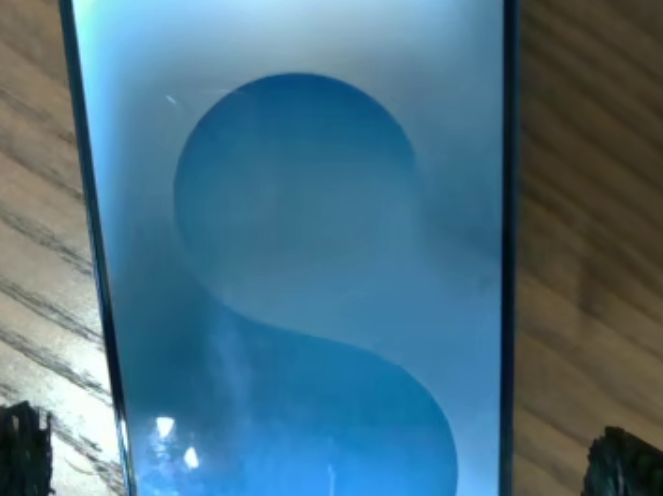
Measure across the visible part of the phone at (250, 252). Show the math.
True span ≈ 7.8 cm
Endpoints: (94, 252), (512, 252)
Span in the image = 512 - 94 = 418 px
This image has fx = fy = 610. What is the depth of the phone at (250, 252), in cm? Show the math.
Distance = focal length · true span / span in the image = 610 · 7.8 / 418 = 11.4 cm
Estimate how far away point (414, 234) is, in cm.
11.1
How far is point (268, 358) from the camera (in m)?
0.115
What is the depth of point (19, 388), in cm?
12.7
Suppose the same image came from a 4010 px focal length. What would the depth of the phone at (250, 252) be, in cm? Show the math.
Distance = focal length · true span / span in the image = 4010 · 7.8 / 418 = 74.8 cm
